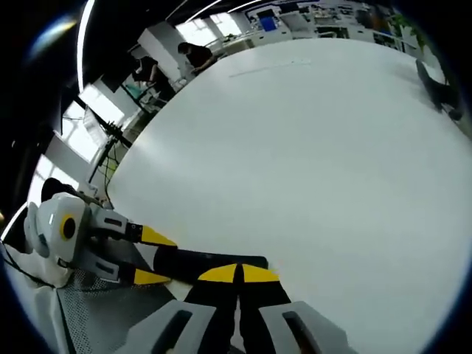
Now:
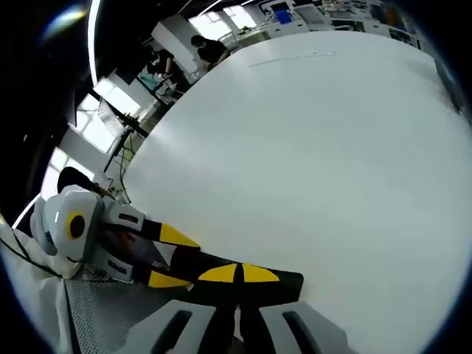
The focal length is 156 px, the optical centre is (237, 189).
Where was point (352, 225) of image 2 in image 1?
[316, 222]
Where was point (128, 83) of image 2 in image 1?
[113, 91]
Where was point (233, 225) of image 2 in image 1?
[208, 227]
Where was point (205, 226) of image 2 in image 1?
[183, 230]
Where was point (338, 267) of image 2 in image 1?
[305, 262]
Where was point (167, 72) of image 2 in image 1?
[151, 80]
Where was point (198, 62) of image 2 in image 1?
[182, 70]
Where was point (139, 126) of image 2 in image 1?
[122, 136]
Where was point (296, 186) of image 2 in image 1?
[263, 190]
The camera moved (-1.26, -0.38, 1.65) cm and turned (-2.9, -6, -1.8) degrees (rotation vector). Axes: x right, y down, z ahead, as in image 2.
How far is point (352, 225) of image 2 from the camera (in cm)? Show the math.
Same point in image 1: (316, 222)
Lens distortion: too large to triangulate
Depth: about 10.3 cm
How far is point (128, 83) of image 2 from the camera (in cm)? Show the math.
Same point in image 1: (113, 91)
Lens distortion: too large to triangulate
Depth: about 122.3 cm
